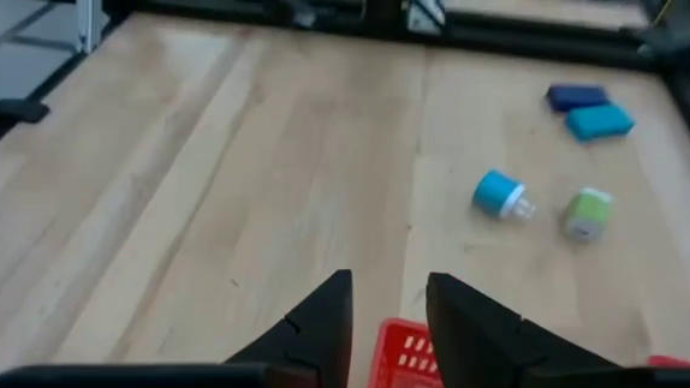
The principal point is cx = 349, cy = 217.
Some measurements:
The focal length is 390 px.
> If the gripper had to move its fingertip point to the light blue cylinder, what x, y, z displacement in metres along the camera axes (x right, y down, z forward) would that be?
(0.115, -0.046, 0.224)
